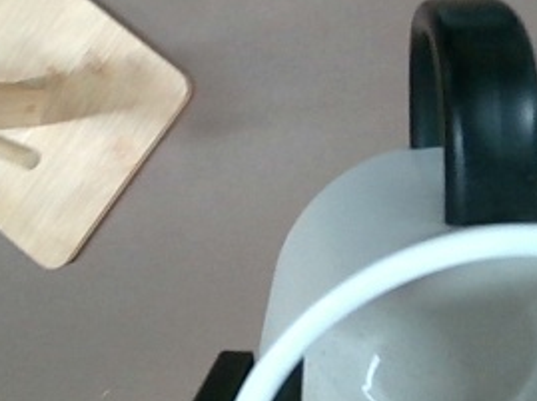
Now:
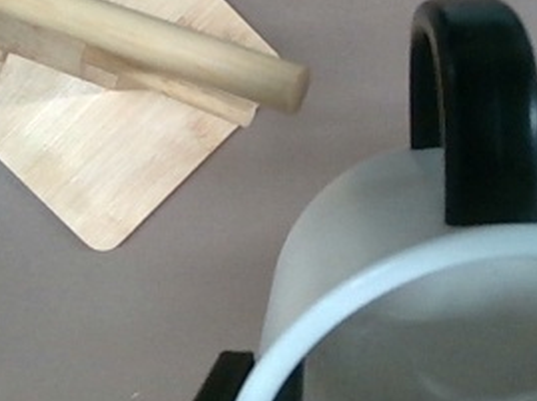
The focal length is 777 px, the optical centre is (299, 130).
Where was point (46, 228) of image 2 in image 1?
[10, 253]
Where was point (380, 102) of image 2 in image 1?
[287, 101]
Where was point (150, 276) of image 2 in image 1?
[101, 288]
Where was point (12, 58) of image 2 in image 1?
out of view
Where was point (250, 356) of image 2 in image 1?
on the gripper
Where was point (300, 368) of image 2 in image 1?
on the gripper
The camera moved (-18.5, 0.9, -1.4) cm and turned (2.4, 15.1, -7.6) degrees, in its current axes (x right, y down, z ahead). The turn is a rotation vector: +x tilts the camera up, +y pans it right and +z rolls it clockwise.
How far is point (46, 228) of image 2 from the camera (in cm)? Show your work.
In image 1: (10, 253)
Lens distortion: small
Corrected for the turn = (10, 253) rotated by (-2.4, -15.1, 7.6) degrees = (-278, 248)
Shift in x = -278 - 46 = -324 px
Pixels from centre = -278 - 299 = -577 px
Depth = (focal length * move right - pixels from centre * move ahead) / shift = (777 * (-18.5) - (-577) * (-1.4)) / (-324) = (-14374.5 - 807.8) / (-324) = -15182.3 / (-324) = 46.9 cm
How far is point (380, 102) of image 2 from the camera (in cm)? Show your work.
In image 1: (287, 101)
Lens distortion: small
Corrected for the turn = (287, 101) rotated by (-2.4, -15.1, 7.6) degrees = (79, 118)
Shift in x = 79 - 380 = -301 px
Pixels from centre = 79 - 299 = -220 px
Depth = (focal length * move right - pixels from centre * move ahead) / shift = (777 * (-18.5) - (-220) * (-1.4)) / (-301) = (-14374.5 - 308) / (-301) = -14682.5 / (-301) = 48.8 cm
